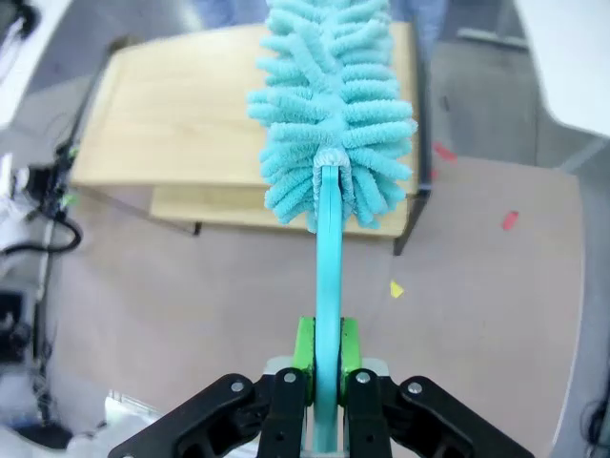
Is the duster @ <329, 106> farther from the camera than pixel <508, 258>?
=> No
I'm wondering how far pixel <310, 258> is from the duster @ <329, 106>. Tell me briefly.
=> Just about 0.511 m.
At what distance from the camera does pixel <456, 46> appear? Tell me briefly.
=> Roughly 1.571 m from the viewpoint.
Work out how far pixel <558, 85> is from the camera's viewpoint. Tell me briefly.
=> 0.597 m, roughly.
how much deeper in the frame is pixel <310, 258> than pixel <315, 402>
Tell me briefly.
=> Just about 0.515 m.
In this picture, how far from the camera is pixel <60, 111>? Answer in a sentence.
=> Pixel <60, 111> sits about 1.886 m away.
Estimate the distance from the camera to pixel <434, 349>. Answer in a sentence.
=> Pixel <434, 349> sits about 0.555 m away.
Pixel <434, 349> from pixel <60, 111>, distance? Tell me briefly.
=> Around 2.606 m, point to point.
